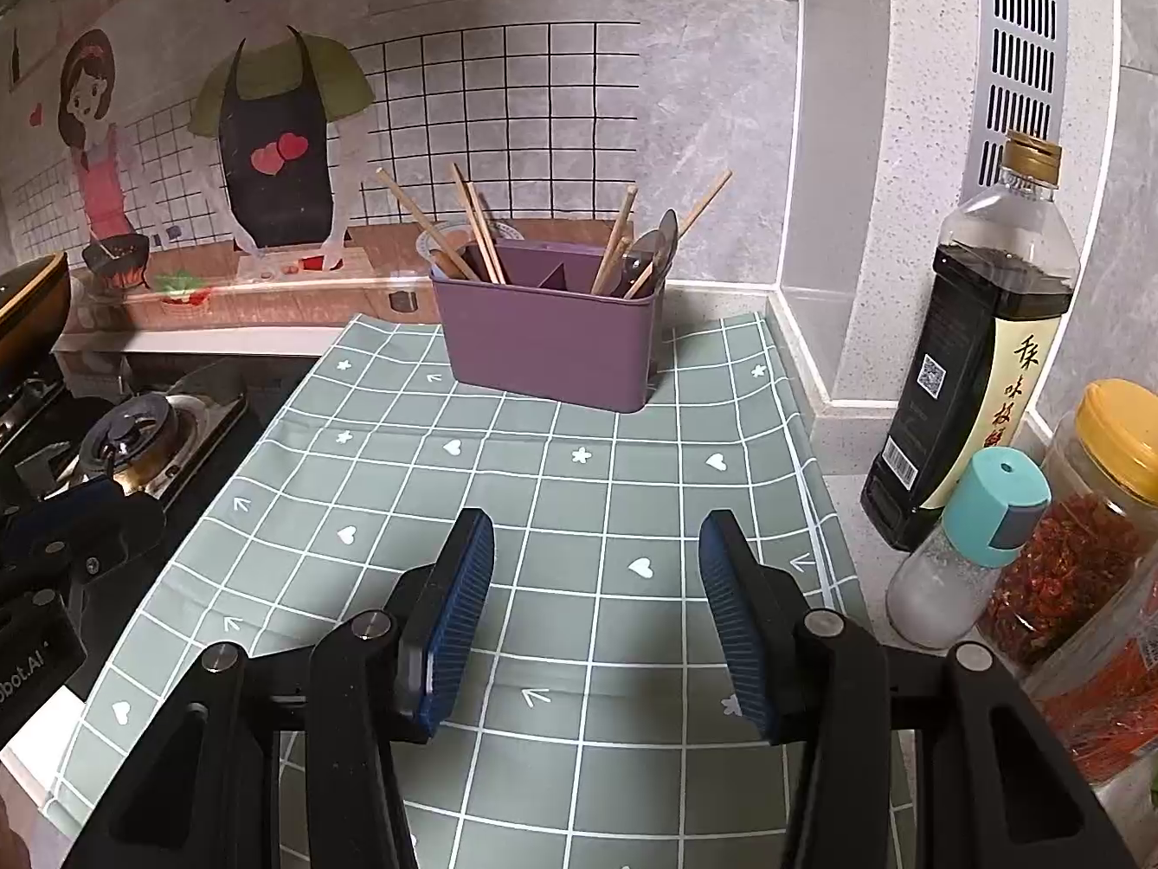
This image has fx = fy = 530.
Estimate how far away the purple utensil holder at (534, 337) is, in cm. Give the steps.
True size ≈ 13.4 cm
Edges: (529, 395), (552, 243)
Apparent size = √((552 − 529)² + (395 − 243)²) = 154 px
Distance = focal length × true size / apparent size = 530 × 13.4 / 154 = 46.1 cm
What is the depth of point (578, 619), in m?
0.279
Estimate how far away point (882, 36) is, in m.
0.228
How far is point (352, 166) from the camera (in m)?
0.482
